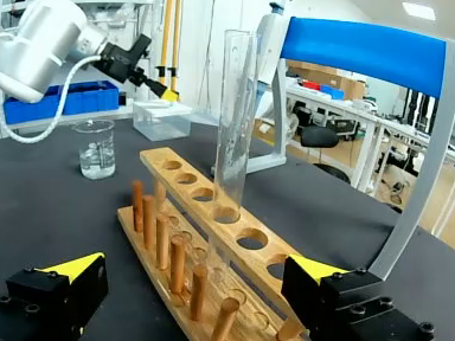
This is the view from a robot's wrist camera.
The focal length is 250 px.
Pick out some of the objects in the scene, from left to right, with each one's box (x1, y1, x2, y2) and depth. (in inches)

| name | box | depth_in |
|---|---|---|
| blue plastic crate | [4, 81, 118, 124] | 60.4 |
| glass beaker | [73, 120, 115, 180] | 13.8 |
| black chair | [301, 124, 350, 184] | 56.3 |

